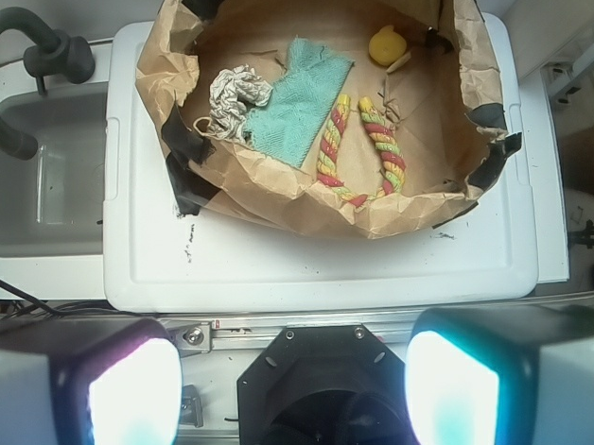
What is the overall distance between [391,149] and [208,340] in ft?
0.80

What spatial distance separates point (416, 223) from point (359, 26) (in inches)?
8.84

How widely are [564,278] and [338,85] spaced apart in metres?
0.29

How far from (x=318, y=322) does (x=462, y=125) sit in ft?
0.74

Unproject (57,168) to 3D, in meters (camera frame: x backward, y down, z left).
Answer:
(-0.318, -0.060, 0.262)

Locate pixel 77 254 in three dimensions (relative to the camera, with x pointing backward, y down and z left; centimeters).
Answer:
(-29.8, 3.2, 22.3)

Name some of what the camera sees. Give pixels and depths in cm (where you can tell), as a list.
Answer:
- brown paper basin [280, 190]: 18.1 cm
- crumpled grey-white paper wad [234, 96]: 25.7 cm
- multicolored rope [389, 155]
- teal cloth [300, 100]: 29.7 cm
- white lid [307, 265]: 29.1 cm
- small yellow toy [385, 44]: 29.4 cm

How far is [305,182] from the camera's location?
182 millimetres

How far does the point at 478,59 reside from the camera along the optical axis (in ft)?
0.67

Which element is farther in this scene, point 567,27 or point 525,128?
point 525,128

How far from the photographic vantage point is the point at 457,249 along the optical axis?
0.965ft

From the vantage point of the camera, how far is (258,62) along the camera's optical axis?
307 millimetres

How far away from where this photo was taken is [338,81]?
0.993 ft

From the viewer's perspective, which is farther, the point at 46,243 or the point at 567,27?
the point at 46,243

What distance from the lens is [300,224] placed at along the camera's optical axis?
20.1cm

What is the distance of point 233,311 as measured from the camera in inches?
11.29

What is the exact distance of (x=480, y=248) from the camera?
0.29 meters
